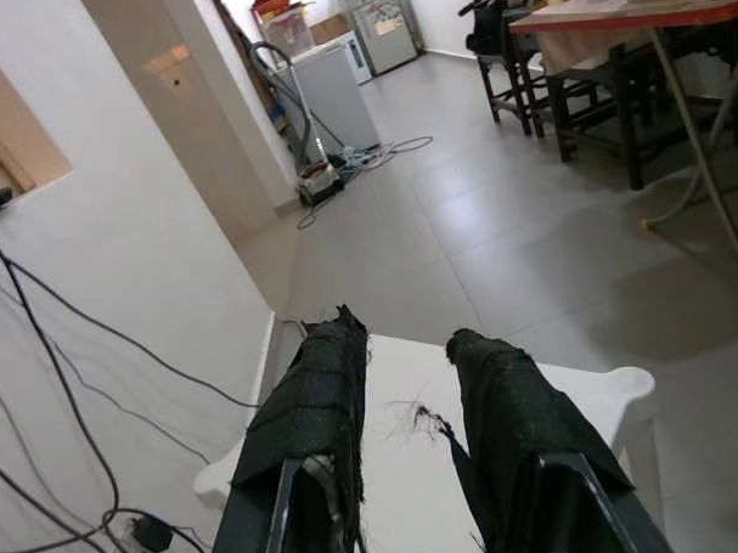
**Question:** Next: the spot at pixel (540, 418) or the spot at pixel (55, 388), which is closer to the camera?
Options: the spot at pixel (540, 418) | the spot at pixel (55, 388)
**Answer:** the spot at pixel (540, 418)

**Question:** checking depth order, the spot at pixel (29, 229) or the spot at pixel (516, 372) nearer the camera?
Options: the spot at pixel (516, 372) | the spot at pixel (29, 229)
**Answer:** the spot at pixel (516, 372)

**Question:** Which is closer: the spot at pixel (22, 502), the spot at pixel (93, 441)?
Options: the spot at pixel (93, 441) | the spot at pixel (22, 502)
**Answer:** the spot at pixel (22, 502)

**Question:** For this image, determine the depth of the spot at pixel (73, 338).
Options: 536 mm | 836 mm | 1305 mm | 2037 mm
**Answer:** 836 mm

